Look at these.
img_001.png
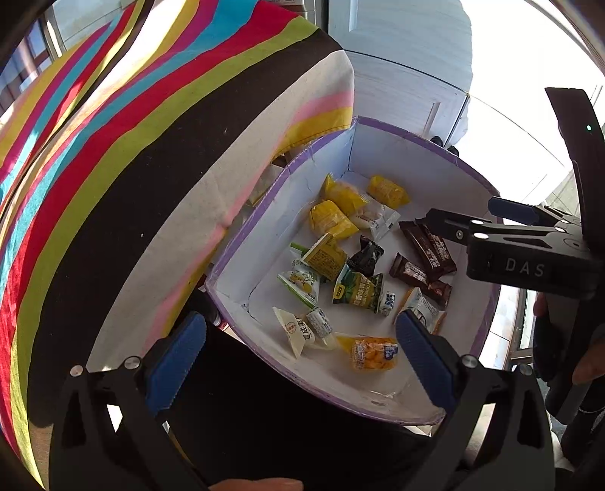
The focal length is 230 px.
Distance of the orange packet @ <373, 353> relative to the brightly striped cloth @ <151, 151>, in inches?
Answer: roughly 11 inches
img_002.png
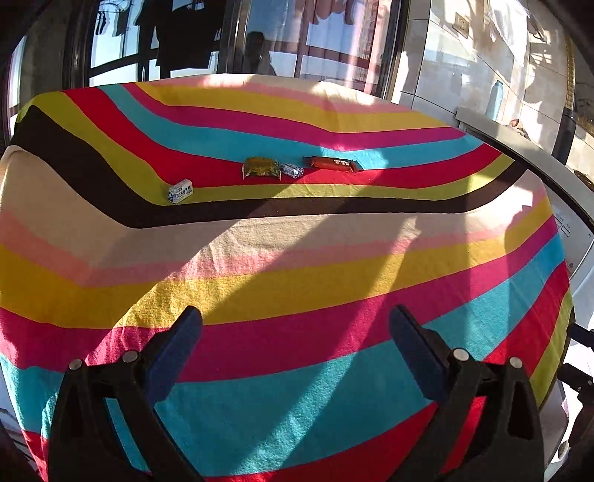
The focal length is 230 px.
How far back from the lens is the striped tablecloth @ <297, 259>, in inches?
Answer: roughly 8 inches
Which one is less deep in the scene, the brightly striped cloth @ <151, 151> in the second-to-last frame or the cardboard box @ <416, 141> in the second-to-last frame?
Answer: the brightly striped cloth
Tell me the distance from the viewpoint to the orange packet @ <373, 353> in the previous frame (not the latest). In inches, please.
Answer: roughly 9 inches
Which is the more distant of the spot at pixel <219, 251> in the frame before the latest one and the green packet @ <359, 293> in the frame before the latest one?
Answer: the green packet @ <359, 293> in the frame before the latest one
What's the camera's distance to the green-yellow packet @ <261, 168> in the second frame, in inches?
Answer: roughly 13 inches
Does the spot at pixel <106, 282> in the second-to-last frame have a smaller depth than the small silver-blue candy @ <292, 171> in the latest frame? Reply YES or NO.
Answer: YES
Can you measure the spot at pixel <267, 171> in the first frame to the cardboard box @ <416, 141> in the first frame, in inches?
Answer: roughly 8 inches
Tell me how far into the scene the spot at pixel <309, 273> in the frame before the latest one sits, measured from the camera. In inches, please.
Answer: roughly 11 inches
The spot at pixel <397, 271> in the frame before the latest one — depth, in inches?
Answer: roughly 12 inches
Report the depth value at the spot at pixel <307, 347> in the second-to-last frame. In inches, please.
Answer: roughly 10 inches
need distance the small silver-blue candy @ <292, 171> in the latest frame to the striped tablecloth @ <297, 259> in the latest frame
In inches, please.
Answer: roughly 8 inches
